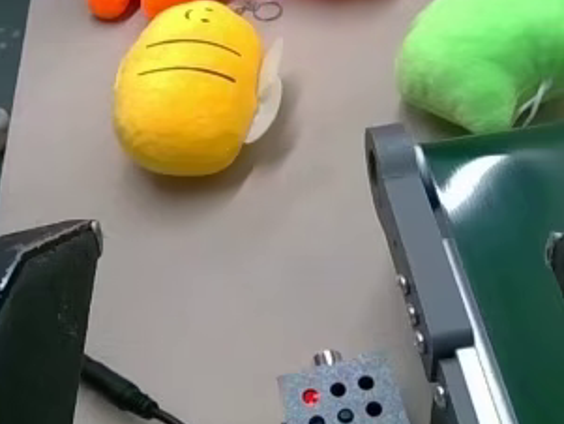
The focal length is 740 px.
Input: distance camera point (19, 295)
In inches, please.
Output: 2.8 in.
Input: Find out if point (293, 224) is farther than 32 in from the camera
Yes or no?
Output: No.
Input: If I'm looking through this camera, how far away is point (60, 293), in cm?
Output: 8.3 cm.
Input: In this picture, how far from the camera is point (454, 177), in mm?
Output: 263 mm.
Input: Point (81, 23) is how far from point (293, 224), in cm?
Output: 19.8 cm.
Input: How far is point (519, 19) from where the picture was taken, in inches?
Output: 12.9 in.
